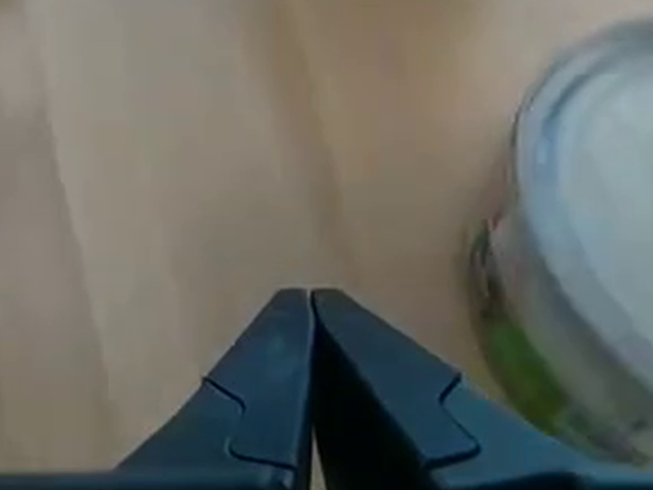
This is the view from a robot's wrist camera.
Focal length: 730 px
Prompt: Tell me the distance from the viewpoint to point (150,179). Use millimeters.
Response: Maybe 150 millimeters.

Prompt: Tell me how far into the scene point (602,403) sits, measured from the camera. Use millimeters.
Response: Depth: 120 millimeters.

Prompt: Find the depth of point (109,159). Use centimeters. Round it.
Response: The camera is 15 centimeters from point (109,159).

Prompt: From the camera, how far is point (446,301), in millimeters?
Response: About 146 millimeters from the camera.

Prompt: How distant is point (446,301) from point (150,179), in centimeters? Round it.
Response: My estimate is 6 centimeters.

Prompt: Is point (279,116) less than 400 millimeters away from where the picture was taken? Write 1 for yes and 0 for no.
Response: 1

